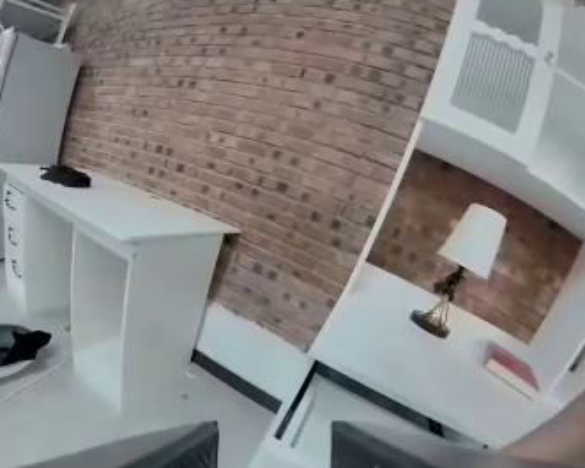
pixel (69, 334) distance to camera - 42.0 in
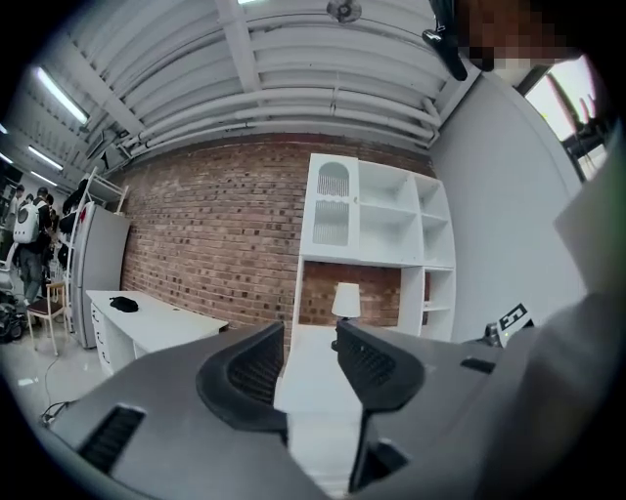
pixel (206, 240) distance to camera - 43.4 in
